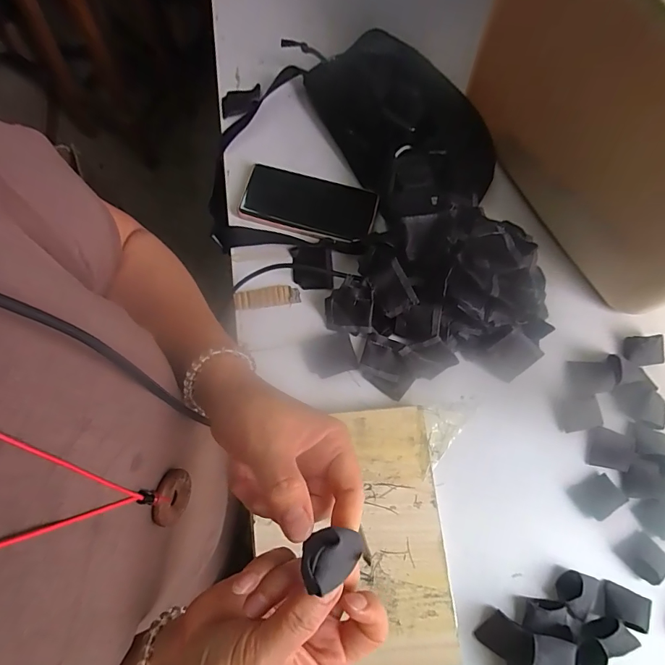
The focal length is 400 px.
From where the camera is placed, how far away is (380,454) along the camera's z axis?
1.342ft

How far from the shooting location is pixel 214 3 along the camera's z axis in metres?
0.672

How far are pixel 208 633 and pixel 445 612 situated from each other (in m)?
0.257

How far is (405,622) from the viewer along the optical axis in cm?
35.0

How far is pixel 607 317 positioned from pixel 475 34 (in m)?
0.561

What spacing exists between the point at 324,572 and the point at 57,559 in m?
0.132

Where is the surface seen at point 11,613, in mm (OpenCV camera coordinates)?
(-145, 128, 159)

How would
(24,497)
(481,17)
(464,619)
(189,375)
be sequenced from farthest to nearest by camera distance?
(481,17) > (464,619) > (189,375) > (24,497)

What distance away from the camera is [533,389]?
459 millimetres

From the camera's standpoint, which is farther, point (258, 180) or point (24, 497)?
point (258, 180)

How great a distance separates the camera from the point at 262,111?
1.923 feet

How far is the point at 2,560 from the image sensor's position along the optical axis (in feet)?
0.531

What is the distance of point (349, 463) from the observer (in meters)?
0.229

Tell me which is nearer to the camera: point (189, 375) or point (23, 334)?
point (23, 334)

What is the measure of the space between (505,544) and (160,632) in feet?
1.133

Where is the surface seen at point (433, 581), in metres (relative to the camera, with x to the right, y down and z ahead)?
(0.099, 0.244, 0.365)

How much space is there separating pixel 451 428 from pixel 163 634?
315mm

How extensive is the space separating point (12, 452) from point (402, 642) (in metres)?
0.360

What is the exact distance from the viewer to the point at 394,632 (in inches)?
13.63

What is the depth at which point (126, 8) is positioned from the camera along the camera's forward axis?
1415 millimetres

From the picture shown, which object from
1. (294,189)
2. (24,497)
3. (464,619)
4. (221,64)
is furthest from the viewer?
(221,64)

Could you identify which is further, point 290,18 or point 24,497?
point 290,18

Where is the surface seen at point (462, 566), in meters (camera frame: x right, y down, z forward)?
(0.136, 0.248, 0.396)
